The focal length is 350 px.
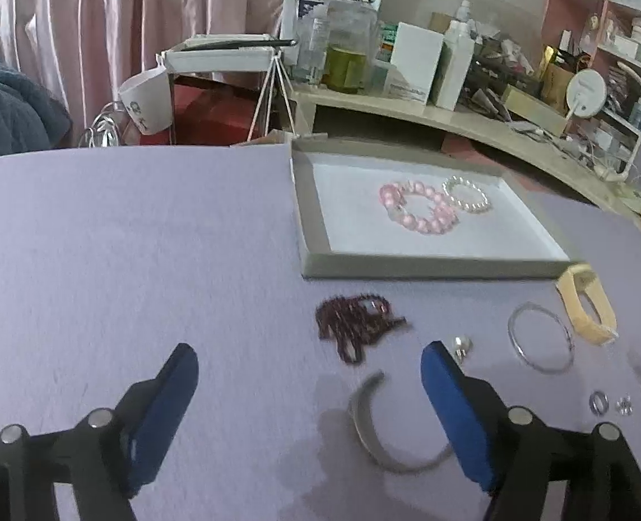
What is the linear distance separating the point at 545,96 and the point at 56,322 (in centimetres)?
136.1

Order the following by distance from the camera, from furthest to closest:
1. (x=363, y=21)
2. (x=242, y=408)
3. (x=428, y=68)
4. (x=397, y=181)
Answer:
(x=428, y=68)
(x=363, y=21)
(x=397, y=181)
(x=242, y=408)

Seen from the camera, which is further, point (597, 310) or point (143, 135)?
point (143, 135)

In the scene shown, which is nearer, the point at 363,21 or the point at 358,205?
the point at 358,205

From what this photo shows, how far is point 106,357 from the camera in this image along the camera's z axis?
0.17 m

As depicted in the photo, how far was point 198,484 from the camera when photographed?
0.13 metres

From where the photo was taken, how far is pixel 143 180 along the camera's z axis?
0.32 meters

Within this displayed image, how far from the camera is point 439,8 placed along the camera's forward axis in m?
0.84

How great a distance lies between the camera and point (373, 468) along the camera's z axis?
154 millimetres

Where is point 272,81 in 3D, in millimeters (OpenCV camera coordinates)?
(-86, -328, 567)

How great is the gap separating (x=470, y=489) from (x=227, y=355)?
162 millimetres

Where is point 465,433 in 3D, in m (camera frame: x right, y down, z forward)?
(0.038, 0.045, 0.076)

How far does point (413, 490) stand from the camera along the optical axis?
145 millimetres

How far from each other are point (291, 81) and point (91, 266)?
0.59 meters

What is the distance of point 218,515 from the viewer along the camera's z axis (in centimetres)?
12.4

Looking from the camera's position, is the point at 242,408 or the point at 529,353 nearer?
the point at 242,408

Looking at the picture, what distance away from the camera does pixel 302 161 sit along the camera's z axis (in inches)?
14.50

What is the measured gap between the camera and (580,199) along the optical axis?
26.19 inches

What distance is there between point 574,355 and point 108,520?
31.6 centimetres

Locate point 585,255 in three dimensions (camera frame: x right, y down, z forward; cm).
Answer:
(34.6, -0.7, 35.1)

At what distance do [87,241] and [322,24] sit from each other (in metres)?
0.59

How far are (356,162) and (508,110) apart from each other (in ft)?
2.53

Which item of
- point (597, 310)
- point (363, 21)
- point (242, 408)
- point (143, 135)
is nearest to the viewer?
point (242, 408)
